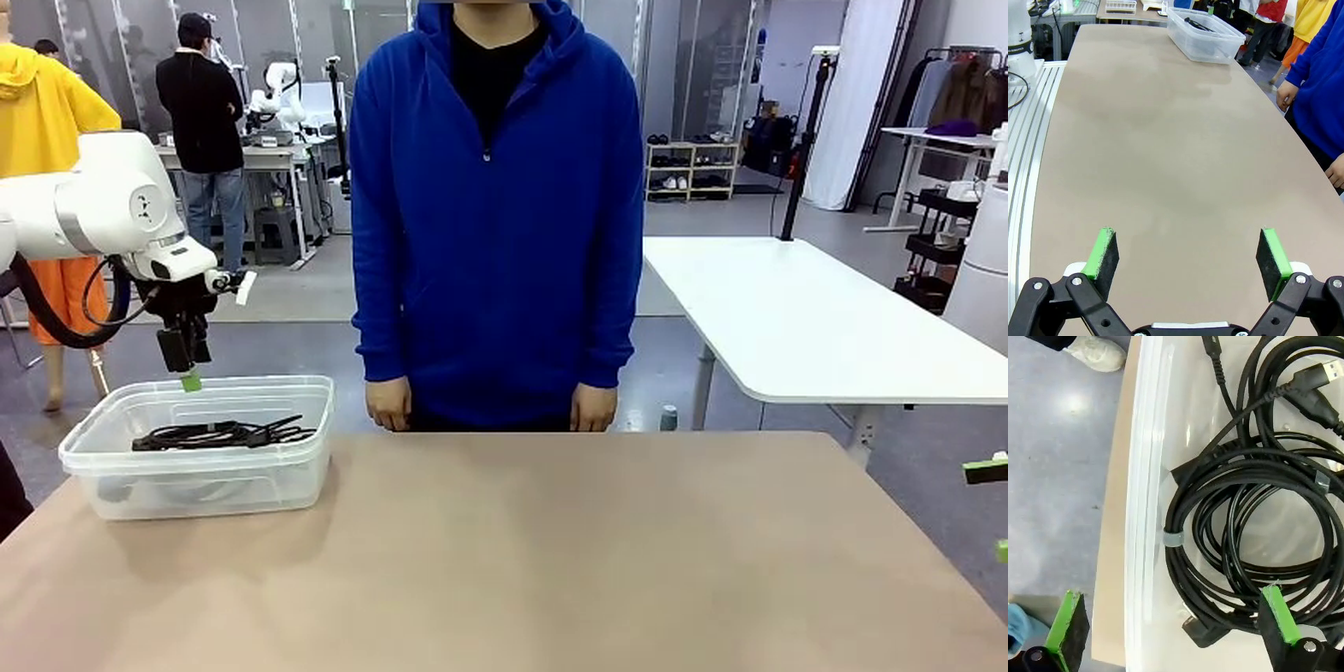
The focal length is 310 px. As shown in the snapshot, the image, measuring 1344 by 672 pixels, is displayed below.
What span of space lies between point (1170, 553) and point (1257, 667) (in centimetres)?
16.8

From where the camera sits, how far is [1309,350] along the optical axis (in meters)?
0.20

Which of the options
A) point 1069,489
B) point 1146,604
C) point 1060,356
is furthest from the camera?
point 1069,489

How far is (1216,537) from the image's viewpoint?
26.0cm

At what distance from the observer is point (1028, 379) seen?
104.6cm

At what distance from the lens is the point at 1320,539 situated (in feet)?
0.86

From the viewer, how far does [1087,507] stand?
1186 mm

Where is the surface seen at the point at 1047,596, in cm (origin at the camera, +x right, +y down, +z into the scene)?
(-60.2, 42.9, 132.7)

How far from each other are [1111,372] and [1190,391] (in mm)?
929

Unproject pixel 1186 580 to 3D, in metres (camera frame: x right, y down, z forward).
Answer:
(0.008, 0.058, 0.230)

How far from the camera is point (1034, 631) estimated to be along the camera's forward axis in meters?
1.26

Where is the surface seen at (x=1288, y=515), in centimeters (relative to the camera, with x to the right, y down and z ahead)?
(9.8, 1.0, 25.9)

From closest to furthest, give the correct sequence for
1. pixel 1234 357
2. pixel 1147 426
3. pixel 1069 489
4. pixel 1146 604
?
1. pixel 1147 426
2. pixel 1146 604
3. pixel 1234 357
4. pixel 1069 489

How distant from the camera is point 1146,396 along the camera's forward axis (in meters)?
0.14

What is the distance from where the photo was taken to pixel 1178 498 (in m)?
0.22

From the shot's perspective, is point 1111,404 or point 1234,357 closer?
point 1234,357

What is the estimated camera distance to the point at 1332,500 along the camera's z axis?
0.819ft

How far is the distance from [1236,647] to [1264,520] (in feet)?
0.42

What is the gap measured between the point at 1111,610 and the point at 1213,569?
0.12m

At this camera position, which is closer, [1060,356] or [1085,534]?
[1060,356]

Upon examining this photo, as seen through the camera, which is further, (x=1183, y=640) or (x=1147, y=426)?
(x=1183, y=640)

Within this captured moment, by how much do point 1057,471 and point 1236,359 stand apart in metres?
1.05

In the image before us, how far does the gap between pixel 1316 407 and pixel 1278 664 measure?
0.593ft
